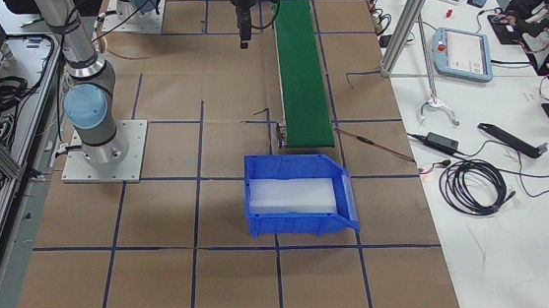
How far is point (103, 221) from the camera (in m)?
1.111
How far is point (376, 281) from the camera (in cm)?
100.6
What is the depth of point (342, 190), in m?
1.087
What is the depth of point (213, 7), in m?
1.632
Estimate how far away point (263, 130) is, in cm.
127.4
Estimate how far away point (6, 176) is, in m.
1.940
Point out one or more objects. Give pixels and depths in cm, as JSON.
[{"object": "coiled black cable", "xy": [451, 181], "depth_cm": 125.2}, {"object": "white foam pad right bin", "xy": [265, 195], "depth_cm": 111.2}, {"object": "green conveyor belt", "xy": [307, 119], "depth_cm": 121.3}, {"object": "teach pendant", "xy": [459, 53], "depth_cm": 152.9}, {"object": "red black conveyor wire", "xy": [362, 139], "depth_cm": 125.5}, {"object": "reacher grabber tool", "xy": [434, 101], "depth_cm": 142.7}]
